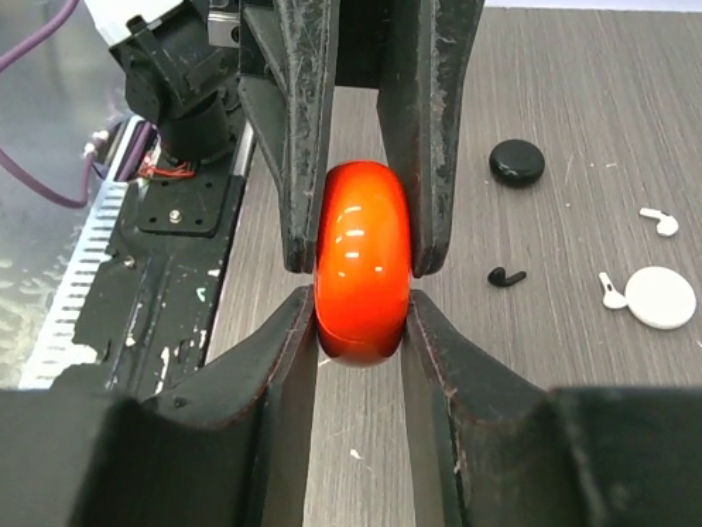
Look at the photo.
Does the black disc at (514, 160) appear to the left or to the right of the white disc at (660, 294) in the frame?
Left.
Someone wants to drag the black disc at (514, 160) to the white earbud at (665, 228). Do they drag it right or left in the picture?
Right.
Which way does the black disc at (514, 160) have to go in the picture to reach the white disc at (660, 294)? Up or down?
Down.
